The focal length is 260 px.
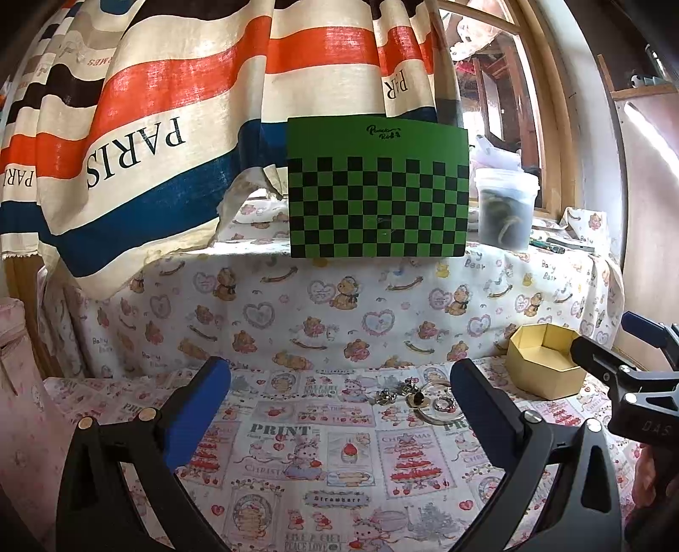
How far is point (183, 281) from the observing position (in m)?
0.256

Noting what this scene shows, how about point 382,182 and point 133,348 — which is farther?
point 133,348

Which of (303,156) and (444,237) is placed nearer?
(303,156)

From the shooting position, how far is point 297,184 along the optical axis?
21.2 centimetres

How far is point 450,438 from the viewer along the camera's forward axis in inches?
7.17

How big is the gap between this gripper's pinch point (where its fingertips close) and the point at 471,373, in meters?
0.068

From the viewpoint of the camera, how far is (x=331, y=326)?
0.277 m

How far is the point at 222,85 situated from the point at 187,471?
38.1cm

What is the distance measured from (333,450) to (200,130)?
1.101 ft

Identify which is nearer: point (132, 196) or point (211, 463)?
point (211, 463)

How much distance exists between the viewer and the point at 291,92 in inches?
10.58

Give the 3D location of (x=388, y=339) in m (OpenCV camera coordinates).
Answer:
(0.057, 0.063, 0.286)

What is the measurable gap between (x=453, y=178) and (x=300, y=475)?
28.0 centimetres

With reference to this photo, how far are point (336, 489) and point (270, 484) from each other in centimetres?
4.8

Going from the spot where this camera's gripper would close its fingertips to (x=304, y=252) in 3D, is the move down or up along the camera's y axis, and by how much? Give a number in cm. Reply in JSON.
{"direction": "up", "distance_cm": 6.3}

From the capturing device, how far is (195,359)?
286 mm

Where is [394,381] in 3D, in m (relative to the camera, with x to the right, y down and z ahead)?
(0.062, 0.107, 0.267)

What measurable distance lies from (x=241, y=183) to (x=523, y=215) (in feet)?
1.057

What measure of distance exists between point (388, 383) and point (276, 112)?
13.94 inches

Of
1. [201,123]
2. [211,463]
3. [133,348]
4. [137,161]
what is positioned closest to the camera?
[211,463]

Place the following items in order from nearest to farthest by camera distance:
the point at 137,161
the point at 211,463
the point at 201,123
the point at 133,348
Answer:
the point at 211,463
the point at 137,161
the point at 201,123
the point at 133,348

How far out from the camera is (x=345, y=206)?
219 mm

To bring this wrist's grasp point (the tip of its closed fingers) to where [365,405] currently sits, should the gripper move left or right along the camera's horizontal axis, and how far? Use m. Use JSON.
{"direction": "right", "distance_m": 0.027}

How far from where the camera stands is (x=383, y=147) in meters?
0.201

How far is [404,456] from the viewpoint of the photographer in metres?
0.170

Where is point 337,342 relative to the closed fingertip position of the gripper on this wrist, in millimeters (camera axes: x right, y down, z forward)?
(0, 30, 153)

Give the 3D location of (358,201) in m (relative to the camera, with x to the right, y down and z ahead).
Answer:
(0.018, -0.071, 0.218)
